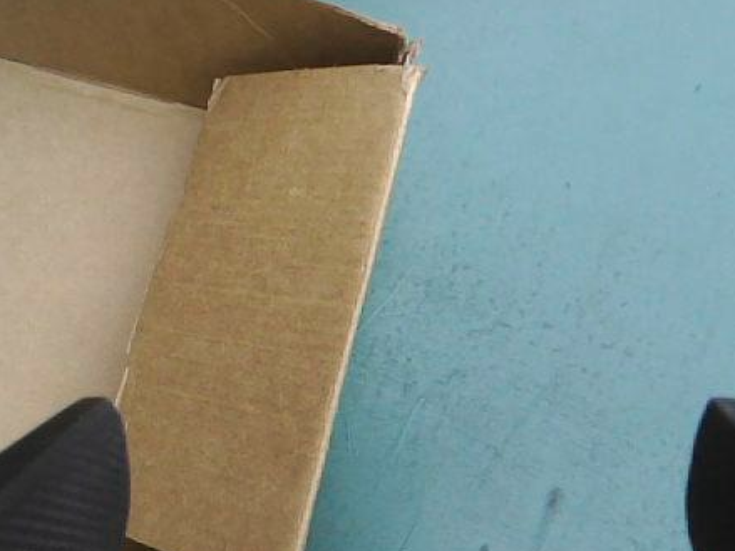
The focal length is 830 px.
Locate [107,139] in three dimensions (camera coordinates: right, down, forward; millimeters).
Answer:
(-117, -62, 378)

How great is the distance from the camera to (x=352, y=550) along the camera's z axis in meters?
0.357

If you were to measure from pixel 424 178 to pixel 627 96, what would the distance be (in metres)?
0.113

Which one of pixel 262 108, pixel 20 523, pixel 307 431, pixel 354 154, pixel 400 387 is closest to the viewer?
pixel 20 523

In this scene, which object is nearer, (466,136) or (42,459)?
(42,459)

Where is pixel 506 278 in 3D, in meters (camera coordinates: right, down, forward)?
(0.065, 0.002, 0.384)

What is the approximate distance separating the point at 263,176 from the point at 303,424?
0.103m

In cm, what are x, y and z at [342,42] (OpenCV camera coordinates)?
(-0.9, -8.5, 30.1)

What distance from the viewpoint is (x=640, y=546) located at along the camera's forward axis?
36.7 centimetres

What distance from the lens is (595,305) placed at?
385 mm

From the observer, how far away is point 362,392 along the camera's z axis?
369 mm

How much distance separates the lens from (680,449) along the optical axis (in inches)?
14.81

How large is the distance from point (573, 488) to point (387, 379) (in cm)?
9.5

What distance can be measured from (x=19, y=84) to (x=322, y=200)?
18.0 cm

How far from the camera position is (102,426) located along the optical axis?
114mm

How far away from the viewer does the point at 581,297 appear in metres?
0.386

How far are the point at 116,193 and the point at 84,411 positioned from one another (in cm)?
27.7

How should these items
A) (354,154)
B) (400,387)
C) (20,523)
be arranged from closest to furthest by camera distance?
(20,523) < (354,154) < (400,387)

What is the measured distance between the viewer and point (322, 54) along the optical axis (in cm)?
31.1

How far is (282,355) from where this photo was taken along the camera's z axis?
0.873ft

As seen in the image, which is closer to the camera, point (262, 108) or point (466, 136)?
point (262, 108)

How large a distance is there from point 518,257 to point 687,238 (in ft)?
0.277
